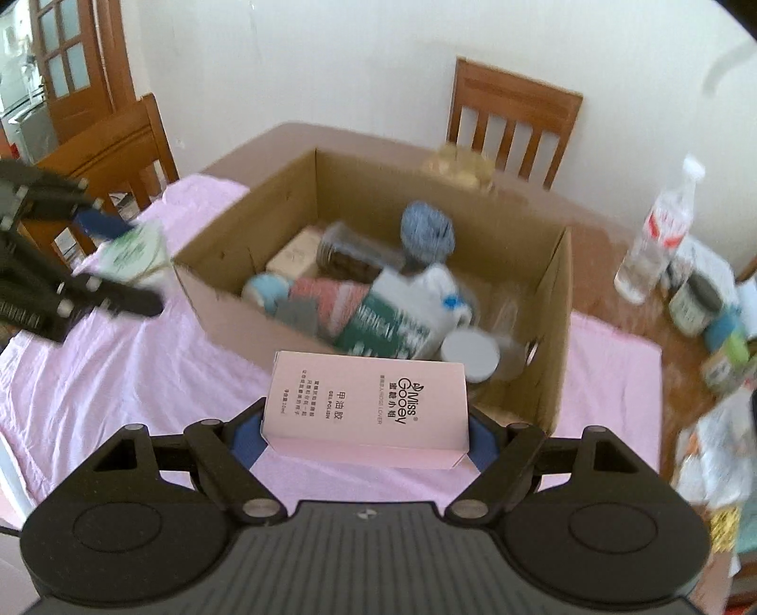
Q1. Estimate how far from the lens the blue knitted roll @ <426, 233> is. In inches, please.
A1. Around 11.7 inches.

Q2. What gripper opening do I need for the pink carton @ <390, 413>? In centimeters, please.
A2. About 3.8 centimeters.

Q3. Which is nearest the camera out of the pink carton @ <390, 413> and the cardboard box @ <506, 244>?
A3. The pink carton sits closer.

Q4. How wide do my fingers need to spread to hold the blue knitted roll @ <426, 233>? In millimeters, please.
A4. Something like 54 millimeters.

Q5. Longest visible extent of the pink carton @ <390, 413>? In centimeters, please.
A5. 6.9 centimeters.

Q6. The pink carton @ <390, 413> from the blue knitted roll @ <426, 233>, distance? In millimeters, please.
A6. Straight line: 217 millimeters.

